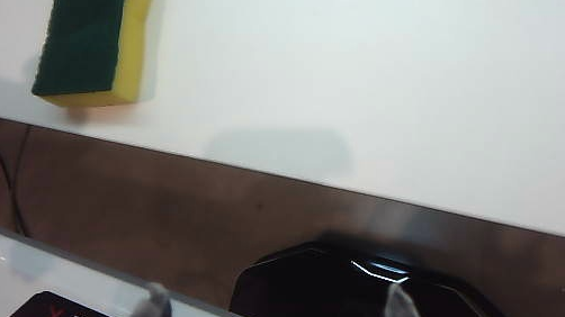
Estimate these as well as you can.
teleop check: sideways distance from claw to the sponge?

With respect to the gripper tips, the lateral displacement of the sponge is 6.2 inches left.

Measured only along the gripper's pointing direction, how far away from the fingertips is the sponge?

Along the gripper's pointing direction, the sponge lies ahead of the fingertips by 9.9 inches.

